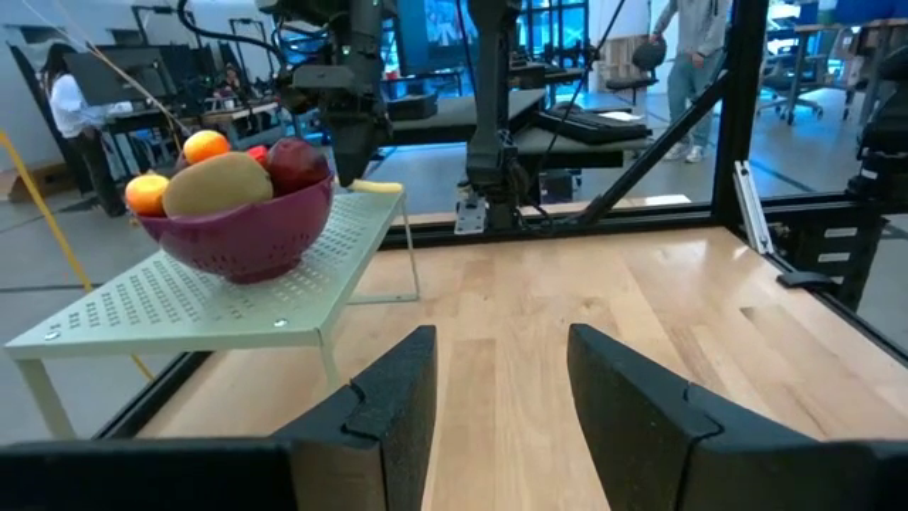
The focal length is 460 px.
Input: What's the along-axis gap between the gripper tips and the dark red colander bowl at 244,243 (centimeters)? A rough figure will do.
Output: 20cm
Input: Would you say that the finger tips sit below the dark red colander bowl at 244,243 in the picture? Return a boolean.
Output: true
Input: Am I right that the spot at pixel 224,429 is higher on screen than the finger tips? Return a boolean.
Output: false
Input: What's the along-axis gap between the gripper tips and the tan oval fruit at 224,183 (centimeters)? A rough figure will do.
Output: 21cm
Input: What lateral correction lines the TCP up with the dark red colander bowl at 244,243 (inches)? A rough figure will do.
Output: left by 6in
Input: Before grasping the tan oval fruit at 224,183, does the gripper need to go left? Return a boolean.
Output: true
